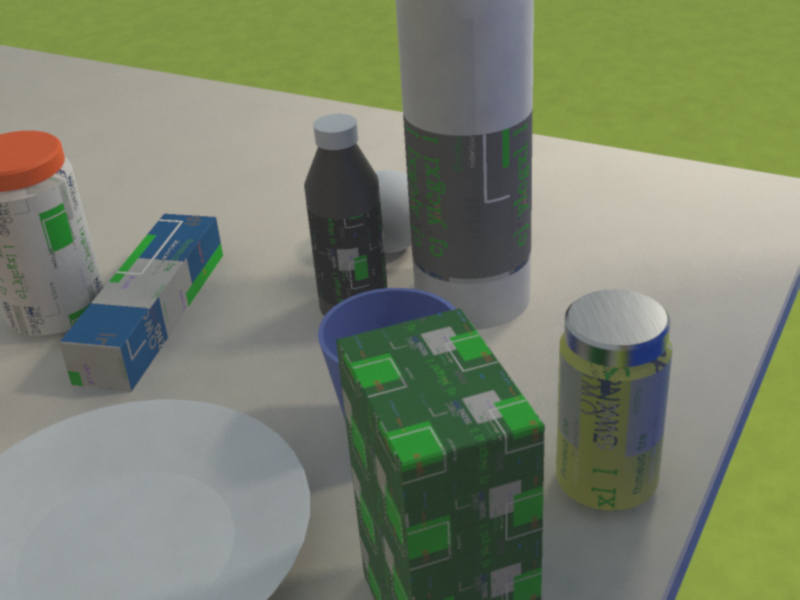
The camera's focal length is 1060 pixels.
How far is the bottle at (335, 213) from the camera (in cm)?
74.1
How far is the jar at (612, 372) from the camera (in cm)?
61.5
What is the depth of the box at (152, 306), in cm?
78.8
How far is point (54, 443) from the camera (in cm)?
66.5
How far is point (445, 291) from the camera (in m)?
0.76
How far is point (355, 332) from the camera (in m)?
0.67
